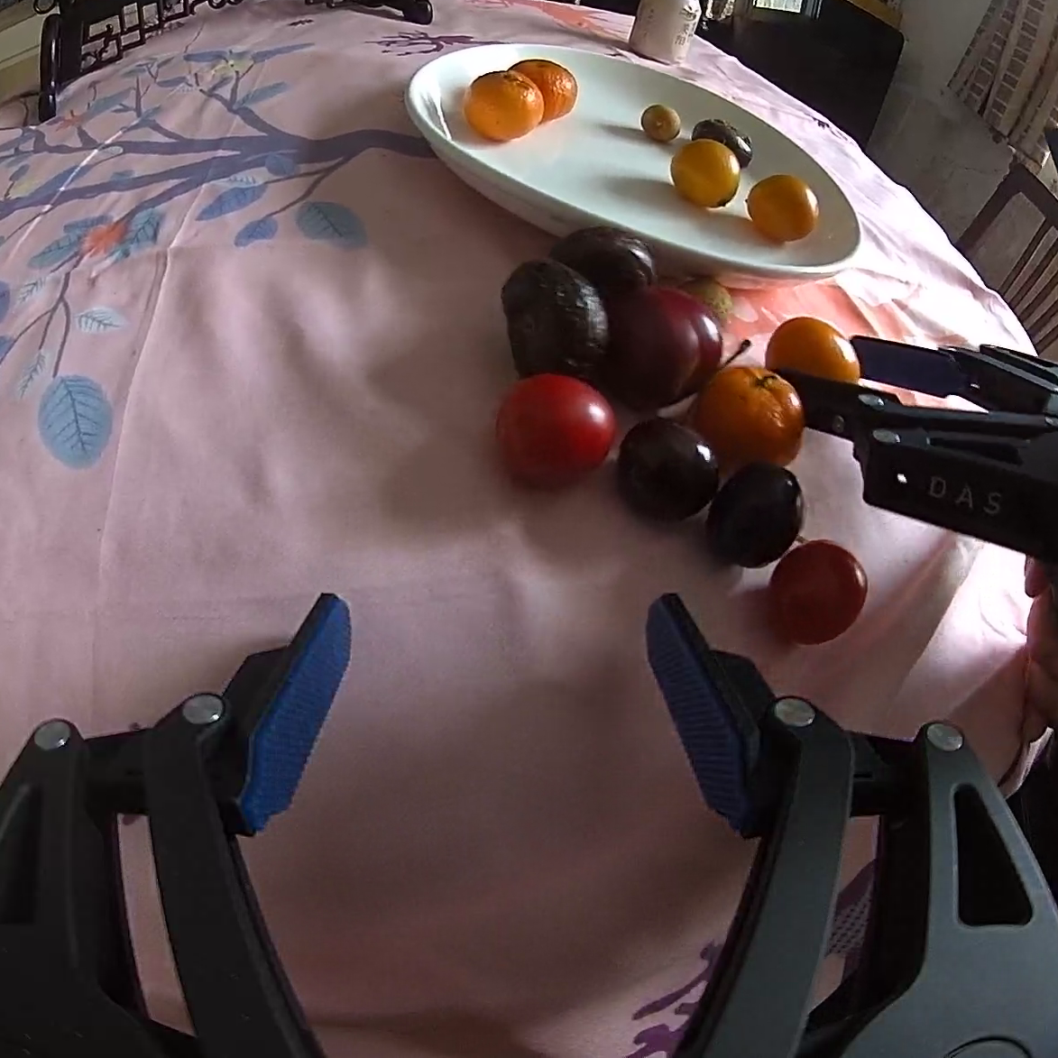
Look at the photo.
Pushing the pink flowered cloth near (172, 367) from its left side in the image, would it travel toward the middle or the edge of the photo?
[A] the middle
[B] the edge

A

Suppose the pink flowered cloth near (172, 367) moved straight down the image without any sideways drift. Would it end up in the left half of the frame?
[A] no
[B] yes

B

